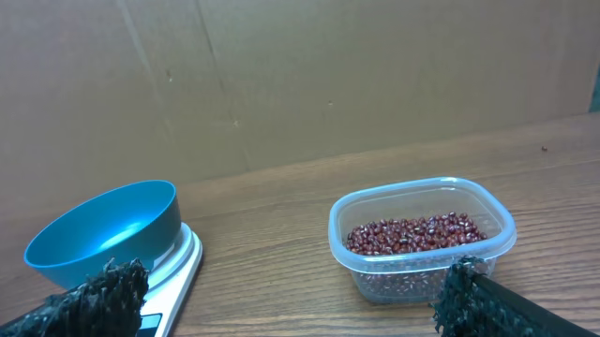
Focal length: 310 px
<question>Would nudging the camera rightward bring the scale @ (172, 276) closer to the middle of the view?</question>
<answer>no</answer>
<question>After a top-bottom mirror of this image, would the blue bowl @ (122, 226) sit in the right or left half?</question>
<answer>left</answer>
